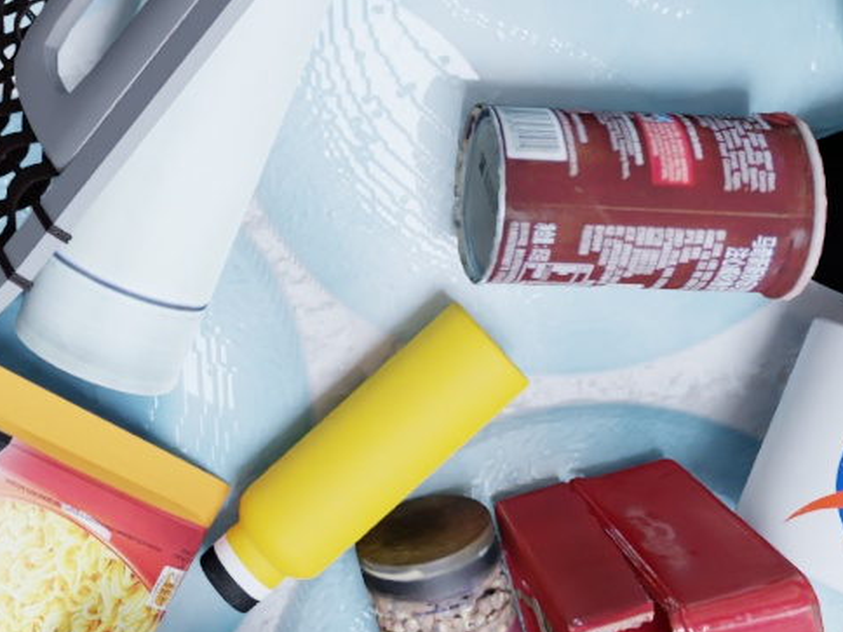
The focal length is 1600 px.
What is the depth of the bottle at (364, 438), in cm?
62.5
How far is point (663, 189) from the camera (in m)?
0.568
